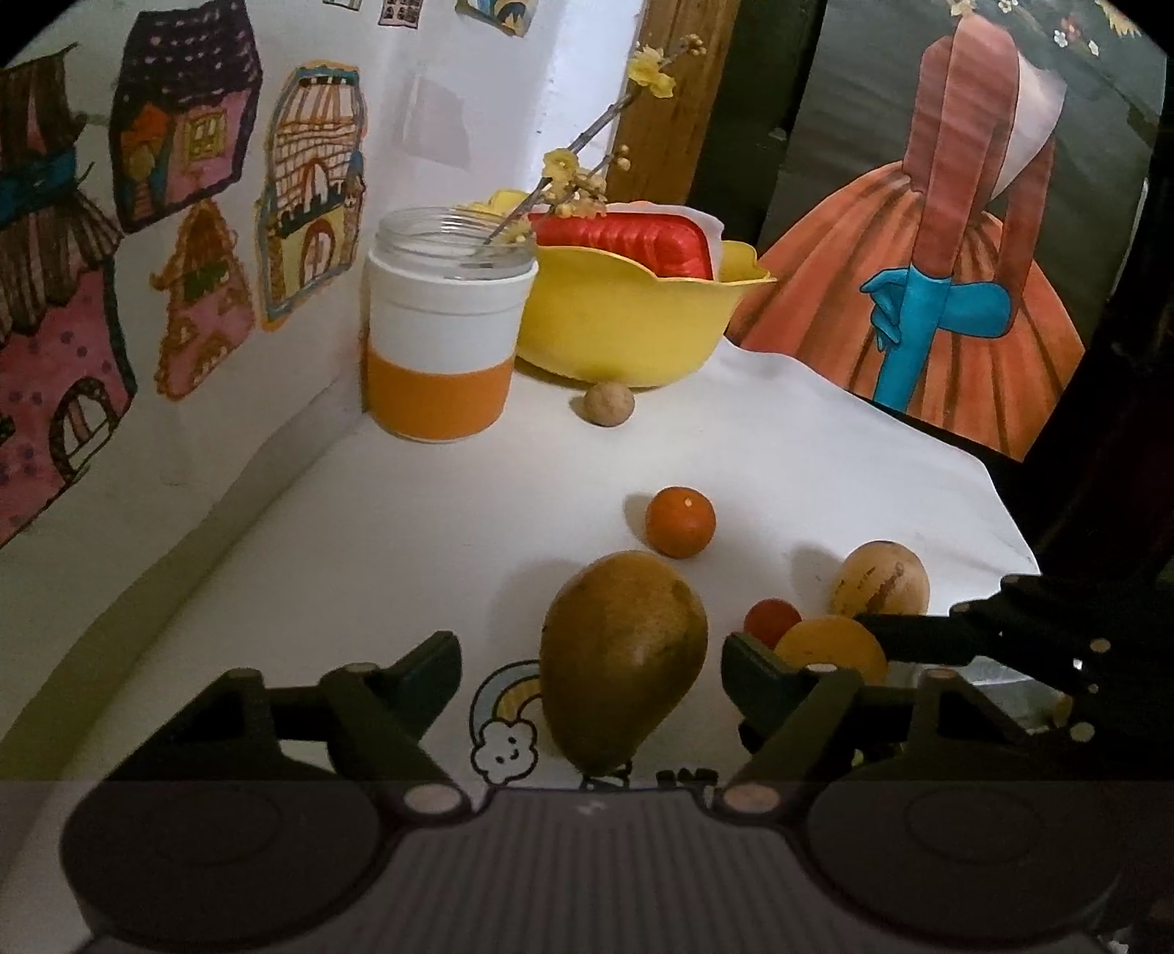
0.1m wide hole, the brownish-green pear-shaped mango at pixel (625, 630) pass or not
Yes or no? Yes.
depth of the small brown ball at pixel (609, 402) 0.309m.
Now find how far the small brown ball at pixel (609, 402) is from the speckled tan fruit at pixel (882, 574). 0.176m.
